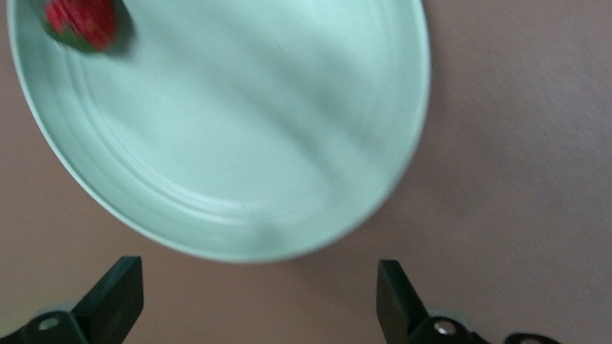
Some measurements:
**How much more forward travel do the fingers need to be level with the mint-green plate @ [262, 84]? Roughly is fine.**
0.04 m.

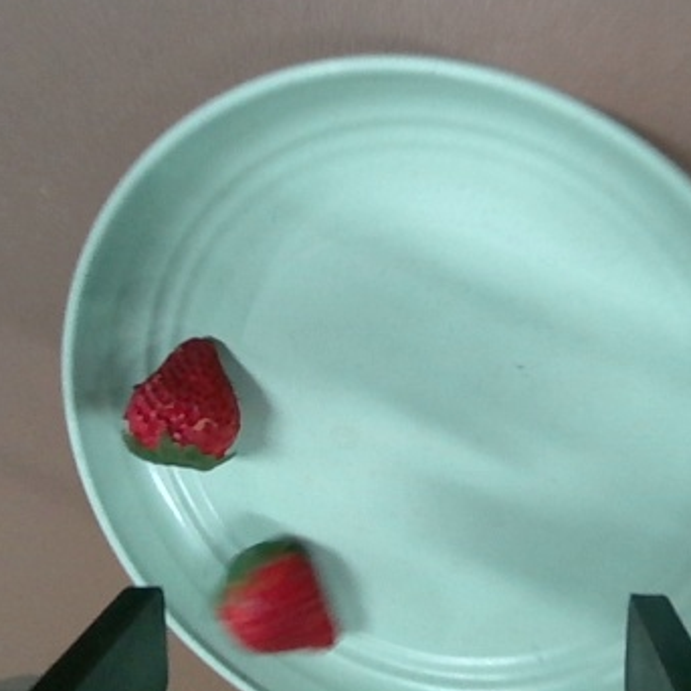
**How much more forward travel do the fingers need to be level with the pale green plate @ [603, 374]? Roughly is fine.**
0.04 m.

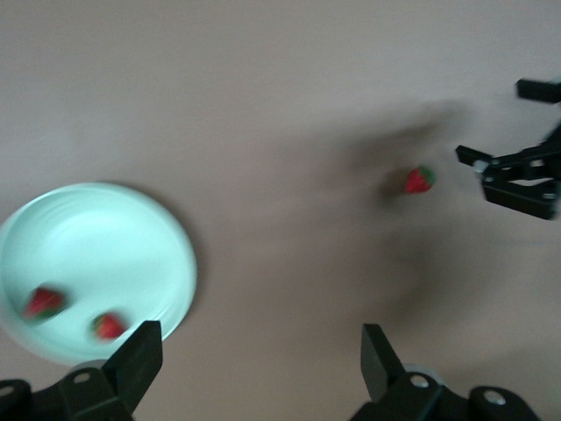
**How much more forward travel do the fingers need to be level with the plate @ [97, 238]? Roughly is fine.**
0.21 m.

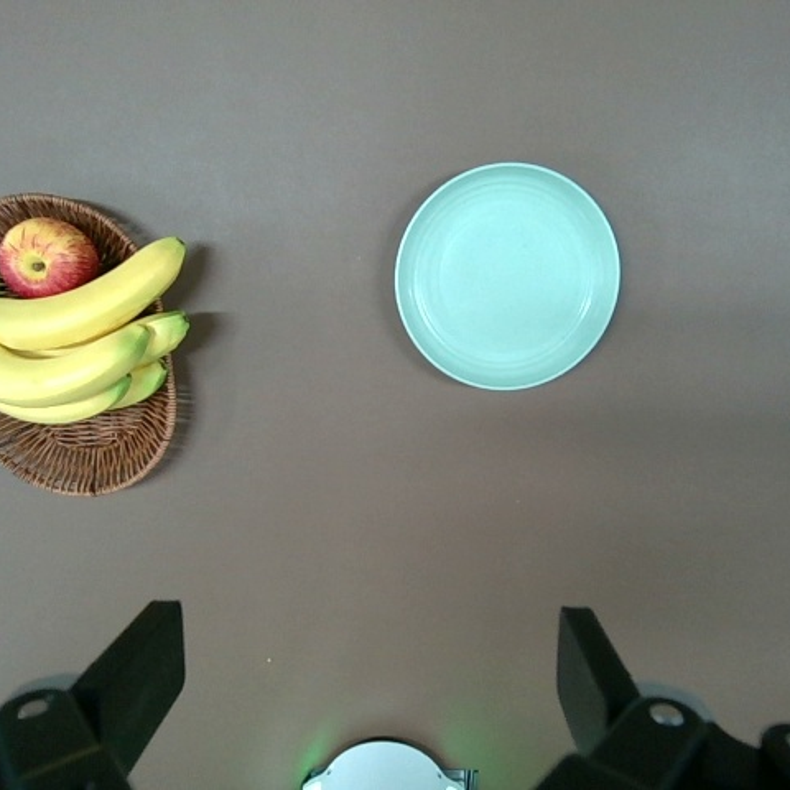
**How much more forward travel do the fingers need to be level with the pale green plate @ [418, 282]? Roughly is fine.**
0.43 m.

